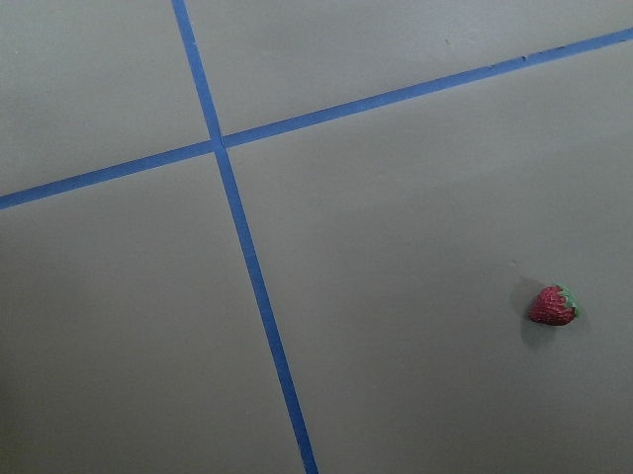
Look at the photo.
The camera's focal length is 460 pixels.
The distance between the camera and the surface at (235, 292) comes out to 37 centimetres.
The distance between the camera and the surface at (507, 38) comes out to 39 centimetres.
The distance between the camera and the surface at (354, 57) comes out to 38 centimetres.
The distance between the camera and the surface at (453, 373) comes out to 37 centimetres.
The distance between the camera and the surface at (113, 301) comes out to 36 centimetres.
